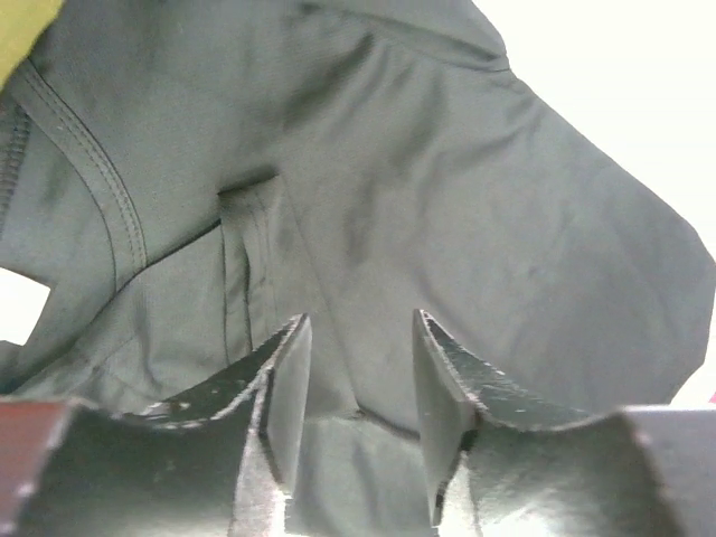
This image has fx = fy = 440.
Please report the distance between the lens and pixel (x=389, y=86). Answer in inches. 9.5 in
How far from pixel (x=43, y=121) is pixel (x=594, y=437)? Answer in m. 0.228 m
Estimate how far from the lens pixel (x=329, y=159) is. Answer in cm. 23.9 cm
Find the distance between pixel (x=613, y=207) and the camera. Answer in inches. 13.4 in
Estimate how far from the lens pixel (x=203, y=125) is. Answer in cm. 20.9 cm
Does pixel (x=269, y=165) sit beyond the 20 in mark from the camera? No
